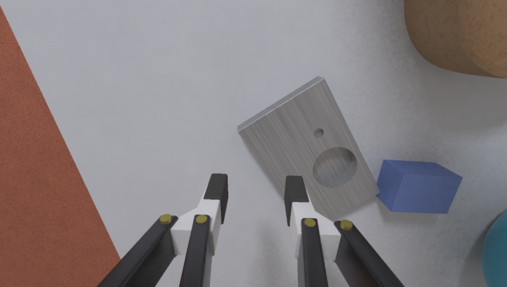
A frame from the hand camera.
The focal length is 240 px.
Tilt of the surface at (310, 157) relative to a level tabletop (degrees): 0°
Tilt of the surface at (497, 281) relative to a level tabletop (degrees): 71°
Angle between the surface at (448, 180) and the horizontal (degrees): 2°
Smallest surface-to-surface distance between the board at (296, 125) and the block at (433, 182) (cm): 0.4 centimetres
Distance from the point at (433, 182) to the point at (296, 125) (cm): 13.0 centimetres
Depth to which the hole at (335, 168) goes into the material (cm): 1.4 centimetres
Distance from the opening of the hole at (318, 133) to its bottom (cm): 0.5 centimetres
